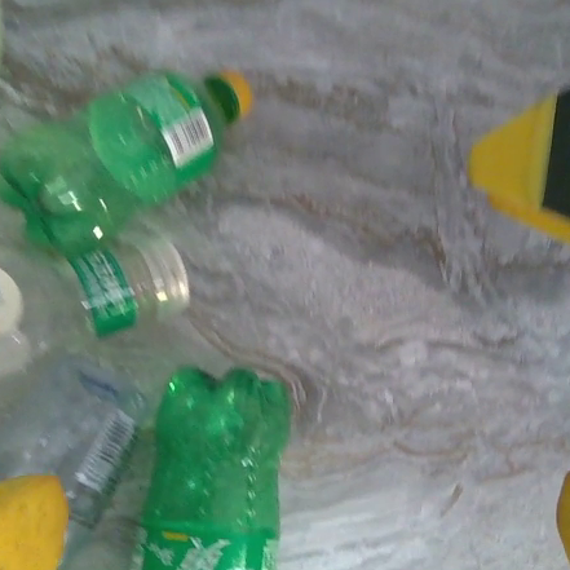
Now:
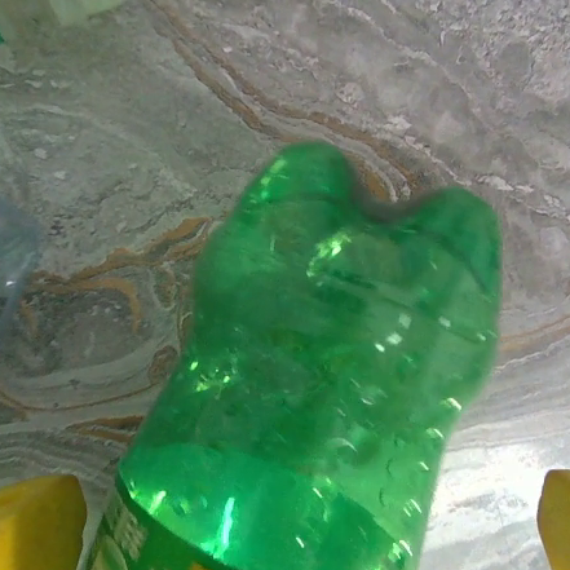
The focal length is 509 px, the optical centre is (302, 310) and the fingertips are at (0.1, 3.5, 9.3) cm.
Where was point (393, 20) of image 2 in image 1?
[288, 308]
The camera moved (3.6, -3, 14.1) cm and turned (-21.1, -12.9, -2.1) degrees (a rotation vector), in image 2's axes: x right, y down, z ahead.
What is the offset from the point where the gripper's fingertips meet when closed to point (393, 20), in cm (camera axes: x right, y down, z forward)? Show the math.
Match in image 1: (288, 308)
Lens distortion: small
Corrected for the turn = (288, 308) rotated by (21.1, 12.9, 2.1) degrees = (412, 110)
Parallax in y = 110 - 20 = 90 px
Pixels from centre = 110 - 310 = -200 px
Depth = (focal length * move down - pixels from centre * move ahead) / parallax = (509 * (-3) - (-200) * 14.1) / 90 = (-1527 - (-2820)) / 90 = 1293 / 90 = 14.4 cm
Right of the camera: about 2.6 cm
Down from the camera: about -8.4 cm
From the fingertips = (right, down, depth) - fingertips = (2.6, -8.4, 14.4) - (0.1, 3.5, 9.3) = (2.5, -11.9, 5.1) cm
If I closed now, would that point be between the fingertips? no
